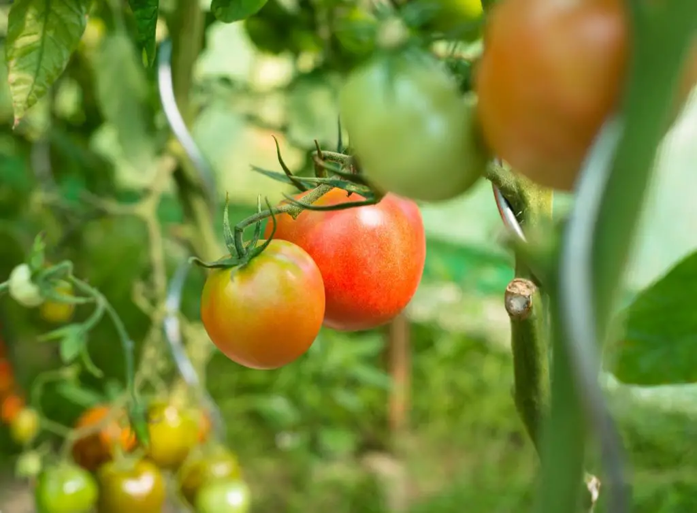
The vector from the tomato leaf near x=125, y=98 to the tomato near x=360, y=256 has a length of 36 cm.
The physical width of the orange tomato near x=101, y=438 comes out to 4 cm.
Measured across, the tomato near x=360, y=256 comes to 7 cm.
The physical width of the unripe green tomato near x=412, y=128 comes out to 5 cm.
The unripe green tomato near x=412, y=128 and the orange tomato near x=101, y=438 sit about 40 cm from each other.
